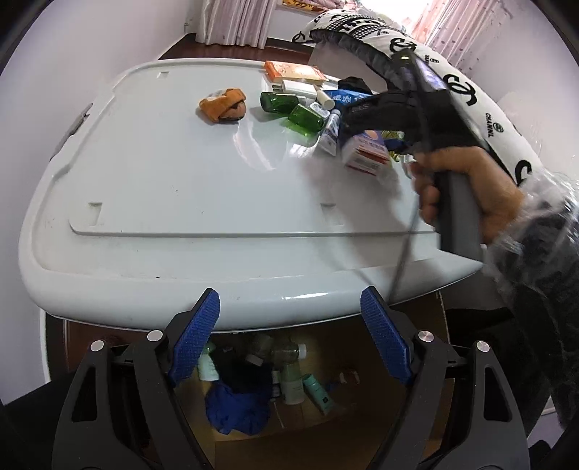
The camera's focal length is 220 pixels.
Q1. Does the camera see the surface at (469,301) at a greater distance than the surface at (457,153)?
A1. Yes.

Q2. Is the distance from the camera to the surface at (270,88) smaller than the distance from the camera to the surface at (310,383)?
A2. Yes.

Q3. Which is nearer to the camera, would you say: the surface at (233,212) or the surface at (240,287)?
A3. The surface at (240,287).

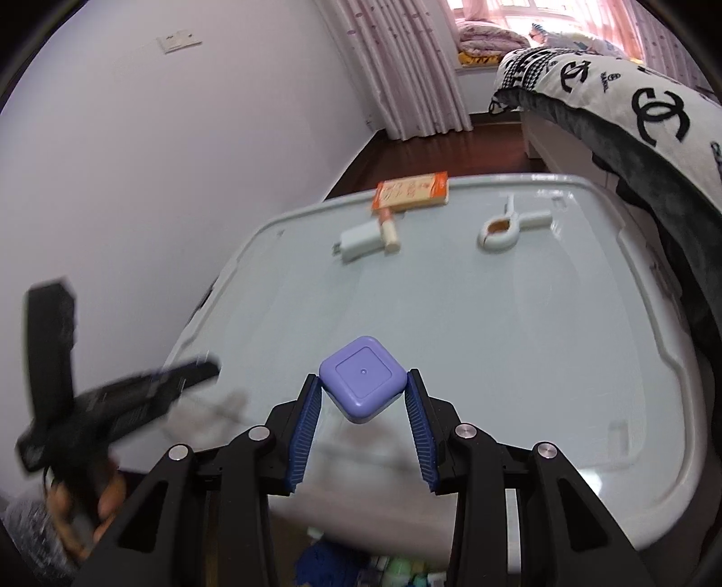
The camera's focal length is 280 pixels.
Q4. Does the camera see the surface at (335,302) at a greater distance than the surface at (201,321)?
A4. No.

Q5. Is the distance from the camera to the surface at (475,407) smaller than the distance from the camera to the surface at (531,110)?
A5. Yes.

Q6. Which is nearer to the camera, would you say: the surface at (539,141) or the surface at (260,418)?
A6. The surface at (260,418).

